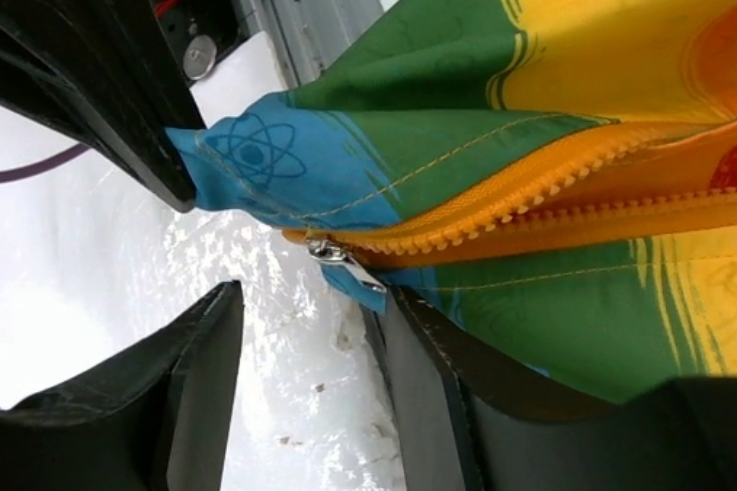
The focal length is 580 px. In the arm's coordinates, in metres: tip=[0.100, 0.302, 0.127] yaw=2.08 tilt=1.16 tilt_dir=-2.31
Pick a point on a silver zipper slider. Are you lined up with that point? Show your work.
Silver zipper slider: at (339, 259)
Where the gripper would land if lowered straight down: (486, 310)
Error right in the picture ≈ 0.010 m (measured in the arm's xy plane; from this camera angle, the point appears left of the landing spot)
Error up in the picture ≈ 0.008 m
Picture right, in the arm's axes = (cos(yaw), sin(yaw)) = (cos(2.08), sin(2.08)) = (-0.487, 0.873)
Picture up, in the arm's axes = (-sin(yaw), cos(yaw)) = (-0.873, -0.487)
Move = error right × picture right + error up × picture up = 0.010 × (-0.487, 0.873) + 0.008 × (-0.873, -0.487) = (-0.012, 0.005) m
New position = tip + move = (0.100, 0.302) + (-0.012, 0.005) = (0.088, 0.307) m
Length of the move = √((-0.012)² + 0.005²) = 0.013 m
Lined up (within 0.02 m)? 0.013 < 0.02, so yes
